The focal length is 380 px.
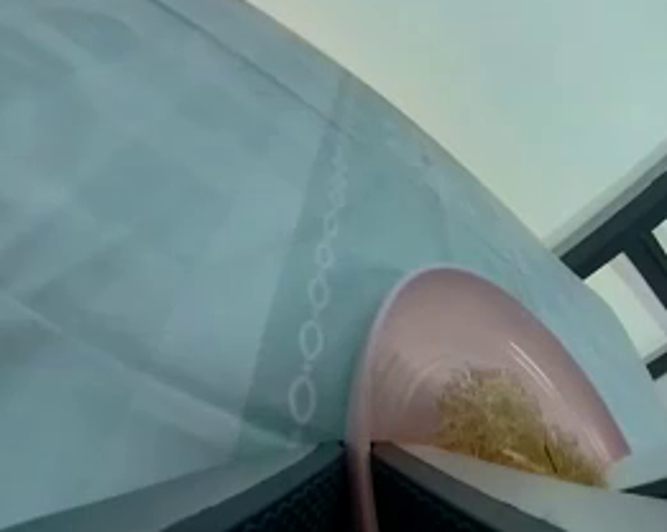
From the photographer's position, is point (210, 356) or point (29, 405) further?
point (210, 356)

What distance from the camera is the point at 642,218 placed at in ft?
2.868

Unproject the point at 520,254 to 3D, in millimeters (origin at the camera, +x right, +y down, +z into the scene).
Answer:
(244, -14, 474)

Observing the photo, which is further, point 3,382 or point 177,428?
point 177,428

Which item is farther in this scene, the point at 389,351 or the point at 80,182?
the point at 389,351

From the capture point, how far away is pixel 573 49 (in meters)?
0.706

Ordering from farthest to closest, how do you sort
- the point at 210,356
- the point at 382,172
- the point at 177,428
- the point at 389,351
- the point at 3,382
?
the point at 382,172 > the point at 389,351 > the point at 210,356 > the point at 177,428 > the point at 3,382

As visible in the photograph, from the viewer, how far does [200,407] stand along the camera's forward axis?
0.355ft

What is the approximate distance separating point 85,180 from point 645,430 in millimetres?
627

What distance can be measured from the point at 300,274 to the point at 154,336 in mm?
74

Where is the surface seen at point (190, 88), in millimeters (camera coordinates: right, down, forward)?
(-85, -104, 210)

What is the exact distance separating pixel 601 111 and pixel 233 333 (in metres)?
1.032

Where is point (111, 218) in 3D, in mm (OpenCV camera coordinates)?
(-78, -16, 126)

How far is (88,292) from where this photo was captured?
106mm

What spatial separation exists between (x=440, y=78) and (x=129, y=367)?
2.849 ft

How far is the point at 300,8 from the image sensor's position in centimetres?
71.3

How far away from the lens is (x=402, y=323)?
0.553 feet

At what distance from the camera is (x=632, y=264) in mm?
991

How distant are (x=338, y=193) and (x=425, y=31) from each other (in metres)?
0.682

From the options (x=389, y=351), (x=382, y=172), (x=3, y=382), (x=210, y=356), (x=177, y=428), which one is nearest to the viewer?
(x=3, y=382)

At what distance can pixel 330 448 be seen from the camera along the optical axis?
0.103 m

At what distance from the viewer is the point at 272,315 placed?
0.484 ft

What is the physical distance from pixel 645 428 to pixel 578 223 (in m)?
0.738
